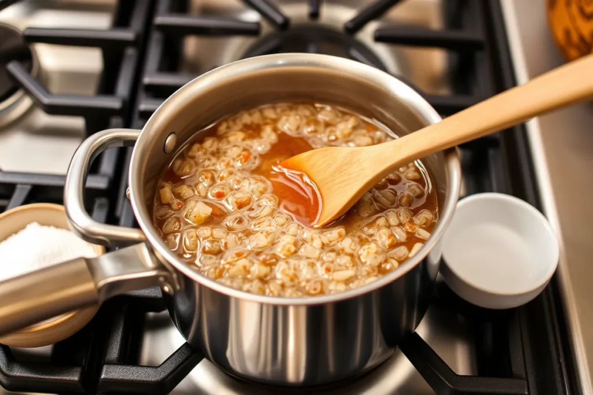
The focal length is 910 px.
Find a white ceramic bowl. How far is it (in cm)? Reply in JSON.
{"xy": [498, 251], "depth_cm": 57.1}
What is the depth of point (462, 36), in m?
0.640
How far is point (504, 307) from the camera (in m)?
0.533
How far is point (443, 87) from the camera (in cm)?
66.6
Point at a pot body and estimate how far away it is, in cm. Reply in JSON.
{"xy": [295, 321], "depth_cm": 45.1}
